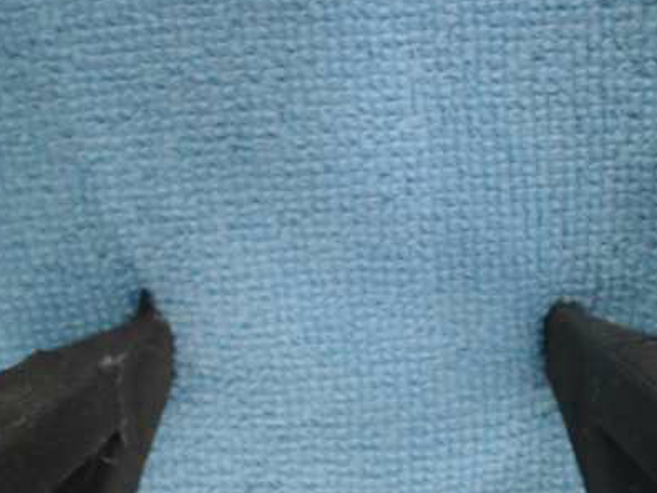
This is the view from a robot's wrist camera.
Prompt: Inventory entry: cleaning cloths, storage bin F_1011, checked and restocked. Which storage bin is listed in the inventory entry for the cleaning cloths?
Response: Bin F_1011

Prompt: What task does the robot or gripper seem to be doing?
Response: It seems to be handling or about to grasp a cloth.

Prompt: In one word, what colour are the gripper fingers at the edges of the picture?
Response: Black

Prompt: The towel @ <372, 95> and point <248, 352>: distance? I need it in millimeters. Leave out the unit.
Response: 43

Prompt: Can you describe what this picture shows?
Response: A close-up of light blue textured fabric fills the view, with two dark gripper fingers at the lower left and lower right.

Prompt: Give the depth of point <7, 208> relative to the camera. I need it in millimeters. Leave out the unit.
Response: 157

